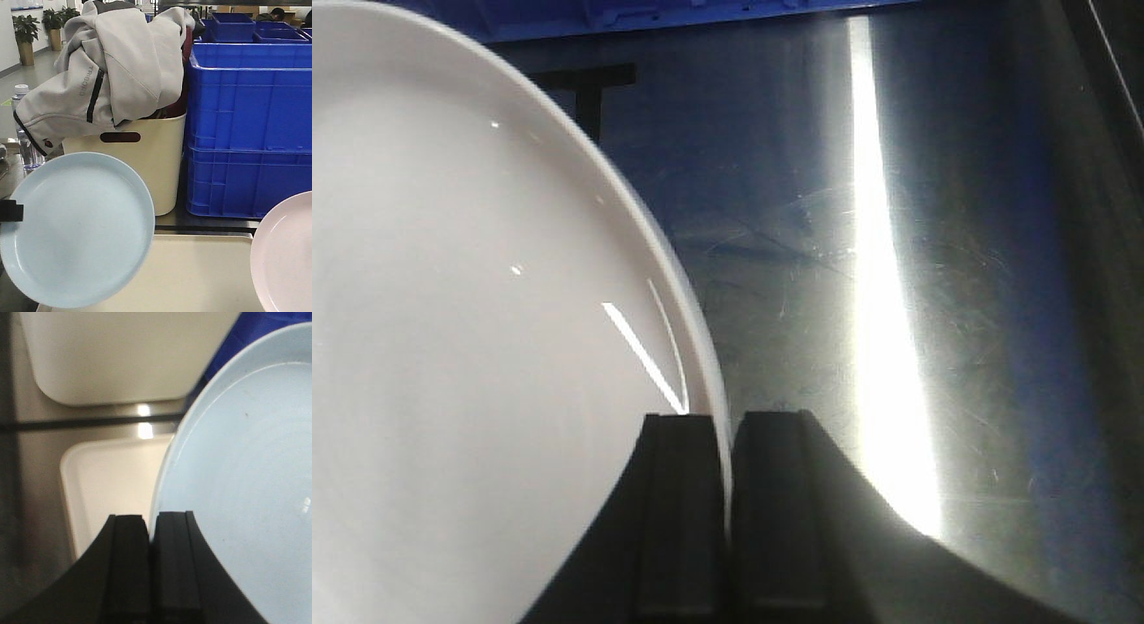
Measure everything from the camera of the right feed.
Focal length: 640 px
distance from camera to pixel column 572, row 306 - 154mm
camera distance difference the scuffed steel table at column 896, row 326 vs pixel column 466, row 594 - 149mm
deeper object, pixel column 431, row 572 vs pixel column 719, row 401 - pixel column 431, row 572
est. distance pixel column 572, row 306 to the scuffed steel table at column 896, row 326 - 201mm
